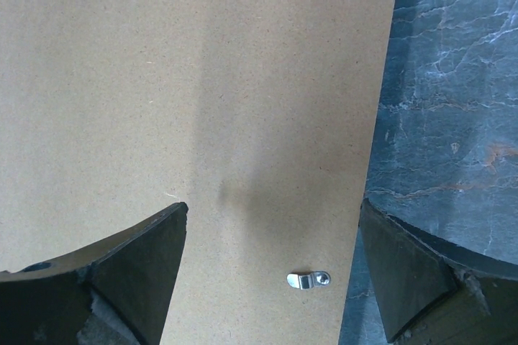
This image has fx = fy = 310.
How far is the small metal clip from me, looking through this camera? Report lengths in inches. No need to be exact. About 7 inches
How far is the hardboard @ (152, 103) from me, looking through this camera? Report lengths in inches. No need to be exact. About 7 inches
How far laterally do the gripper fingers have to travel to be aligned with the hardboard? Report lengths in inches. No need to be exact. 3 inches left
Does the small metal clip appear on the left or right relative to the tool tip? Right
